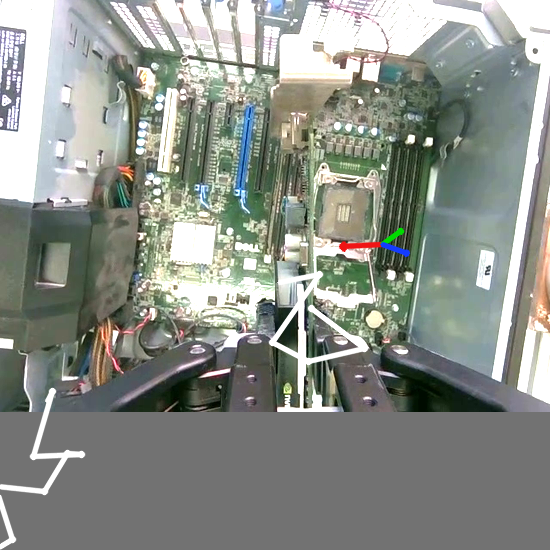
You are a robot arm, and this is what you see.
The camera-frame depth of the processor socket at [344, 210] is 370 mm.
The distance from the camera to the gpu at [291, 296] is 134 mm.
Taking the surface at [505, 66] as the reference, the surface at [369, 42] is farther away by 57 mm.
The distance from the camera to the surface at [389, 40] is 305 mm.
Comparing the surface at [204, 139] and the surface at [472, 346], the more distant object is the surface at [204, 139].
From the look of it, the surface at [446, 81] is 320 mm from the camera.
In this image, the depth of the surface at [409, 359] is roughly 93 mm.
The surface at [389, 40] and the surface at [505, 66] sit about 97 mm from each other.
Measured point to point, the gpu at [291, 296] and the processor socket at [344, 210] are 248 mm apart.
